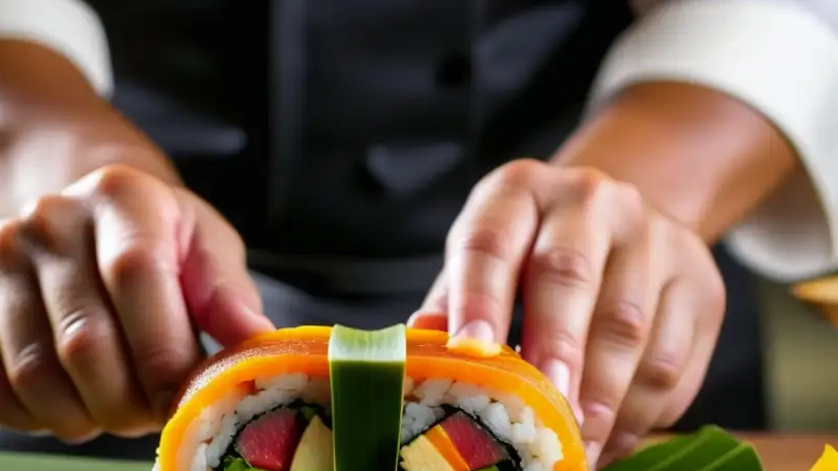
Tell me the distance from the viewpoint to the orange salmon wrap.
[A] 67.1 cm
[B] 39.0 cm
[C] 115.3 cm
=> A
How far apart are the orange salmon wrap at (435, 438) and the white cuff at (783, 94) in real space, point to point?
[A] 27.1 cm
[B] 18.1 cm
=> A
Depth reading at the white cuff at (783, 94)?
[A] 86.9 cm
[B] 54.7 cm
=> A
